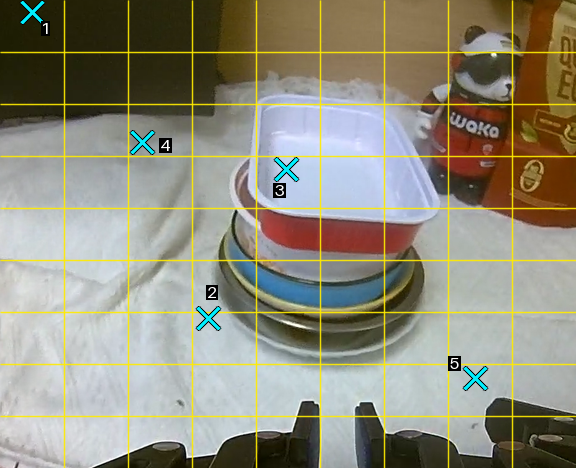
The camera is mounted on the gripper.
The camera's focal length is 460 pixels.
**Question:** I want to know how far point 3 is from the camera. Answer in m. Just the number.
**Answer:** 0.359

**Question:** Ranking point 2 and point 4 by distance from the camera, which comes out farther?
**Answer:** point 4

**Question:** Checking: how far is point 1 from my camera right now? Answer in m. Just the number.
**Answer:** 0.485

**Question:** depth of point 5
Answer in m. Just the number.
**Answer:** 0.370

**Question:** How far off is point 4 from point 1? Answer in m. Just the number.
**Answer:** 0.244

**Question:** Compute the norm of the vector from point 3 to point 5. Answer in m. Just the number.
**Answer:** 0.241

